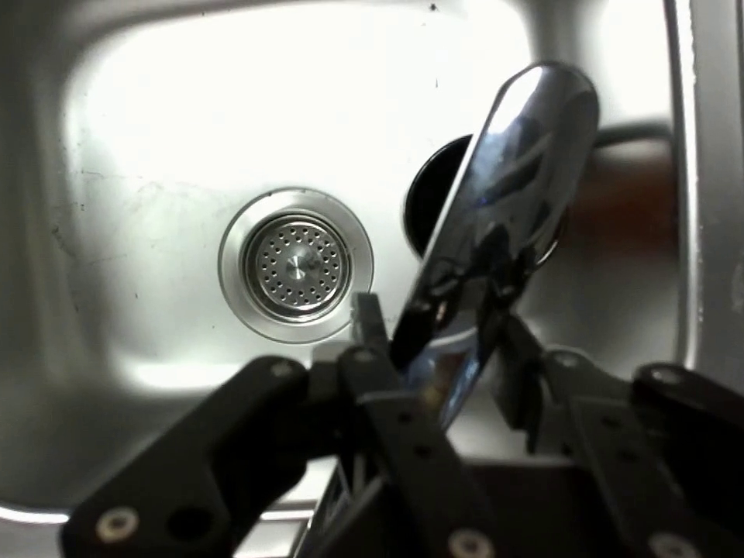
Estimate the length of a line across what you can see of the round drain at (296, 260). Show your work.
Real span ≈ 12.2 cm
Endpoints: (253, 329), (336, 199)
Apparent span = √((336 − 253)² + (329 − 199)²) = 154 px
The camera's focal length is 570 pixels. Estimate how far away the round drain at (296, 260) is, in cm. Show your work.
Depth = focal length × real span ÷ apparent span = 570 × 12.2 ÷ 154 = 45.2 cm
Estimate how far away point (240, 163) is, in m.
0.448
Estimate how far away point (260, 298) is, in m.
0.457
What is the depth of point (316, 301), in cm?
45.4
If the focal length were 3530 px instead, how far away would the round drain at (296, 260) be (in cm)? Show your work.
Depth = focal length × real span ÷ apparent span = 3530 × 12.2 ÷ 154 = 279.6 cm
